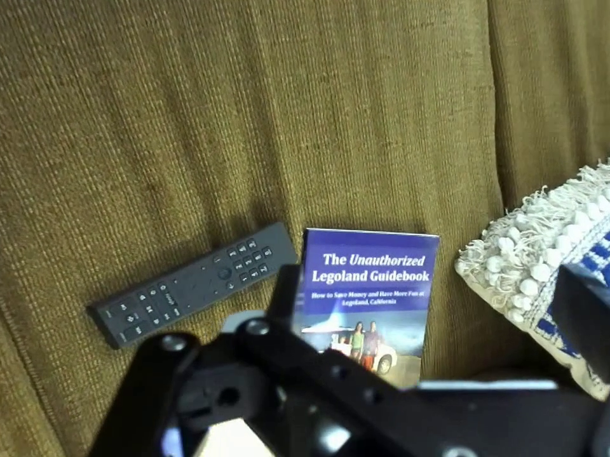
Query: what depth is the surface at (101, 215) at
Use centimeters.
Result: 40.3
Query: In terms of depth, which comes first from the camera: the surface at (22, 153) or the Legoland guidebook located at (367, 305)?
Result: surface at (22, 153)
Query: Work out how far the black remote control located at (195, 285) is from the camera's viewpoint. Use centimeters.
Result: 42.0
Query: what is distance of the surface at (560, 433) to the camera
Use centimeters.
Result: 8.0
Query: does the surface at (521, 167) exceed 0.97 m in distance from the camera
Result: No.
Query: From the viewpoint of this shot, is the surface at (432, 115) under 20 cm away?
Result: No.
